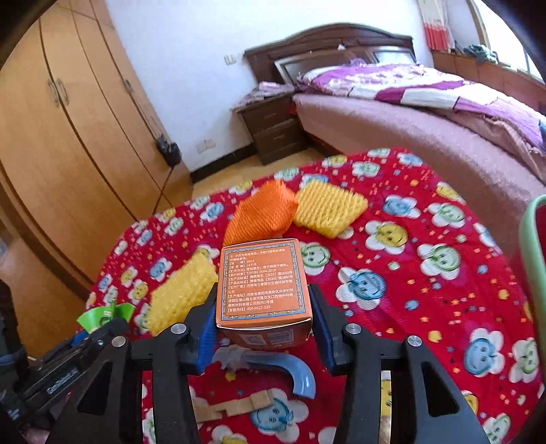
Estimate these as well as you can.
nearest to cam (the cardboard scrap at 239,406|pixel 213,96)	the cardboard scrap at 239,406
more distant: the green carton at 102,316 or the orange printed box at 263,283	the green carton
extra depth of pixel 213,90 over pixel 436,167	98 cm
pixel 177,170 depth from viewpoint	151 cm
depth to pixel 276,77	145 cm
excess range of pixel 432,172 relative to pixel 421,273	7 cm
